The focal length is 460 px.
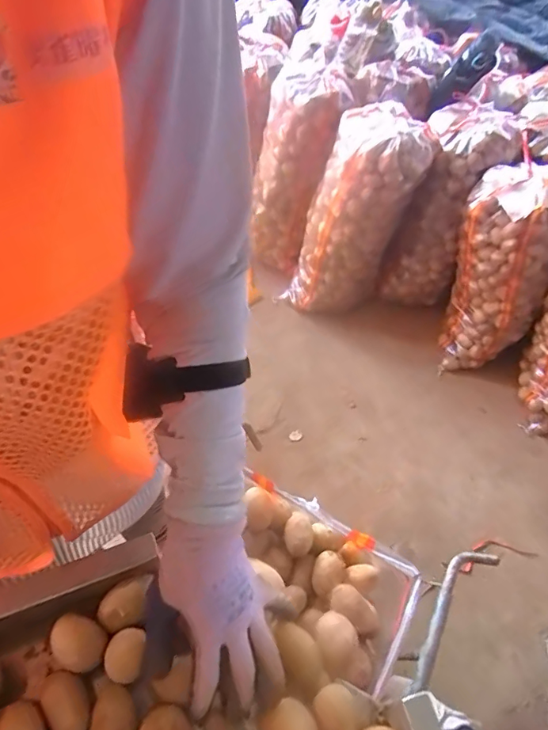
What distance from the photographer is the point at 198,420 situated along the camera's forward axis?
37.2 cm

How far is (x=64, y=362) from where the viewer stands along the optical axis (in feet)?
0.831

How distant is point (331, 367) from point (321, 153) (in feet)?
2.144

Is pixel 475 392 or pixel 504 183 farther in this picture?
pixel 475 392

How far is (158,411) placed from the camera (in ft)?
1.419

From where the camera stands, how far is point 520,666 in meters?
1.099

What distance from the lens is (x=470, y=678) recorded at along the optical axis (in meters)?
1.087

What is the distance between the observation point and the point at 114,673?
381 mm

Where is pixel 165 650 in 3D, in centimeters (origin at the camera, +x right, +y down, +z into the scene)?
(-9.2, 24.1, 39.0)

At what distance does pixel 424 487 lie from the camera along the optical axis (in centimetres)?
132.3

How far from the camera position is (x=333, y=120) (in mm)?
1315

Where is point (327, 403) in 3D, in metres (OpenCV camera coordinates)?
(0.165, 0.118, 1.425)

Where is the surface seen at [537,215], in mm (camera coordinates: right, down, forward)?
(666, -377, 1170)

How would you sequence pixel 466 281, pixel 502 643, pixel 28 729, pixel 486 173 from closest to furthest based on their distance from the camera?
pixel 28 729 → pixel 502 643 → pixel 486 173 → pixel 466 281

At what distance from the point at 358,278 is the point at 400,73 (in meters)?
0.602

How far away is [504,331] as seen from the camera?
145.1 centimetres

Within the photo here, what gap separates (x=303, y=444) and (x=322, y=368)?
0.265 metres

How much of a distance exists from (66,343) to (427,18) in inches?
72.57

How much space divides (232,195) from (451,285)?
1.344 meters

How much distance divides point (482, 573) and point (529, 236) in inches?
34.98

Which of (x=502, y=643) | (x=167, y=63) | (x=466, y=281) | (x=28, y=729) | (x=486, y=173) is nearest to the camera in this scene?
(x=167, y=63)

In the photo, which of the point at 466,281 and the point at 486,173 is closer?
the point at 486,173

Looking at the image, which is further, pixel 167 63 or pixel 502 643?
pixel 502 643
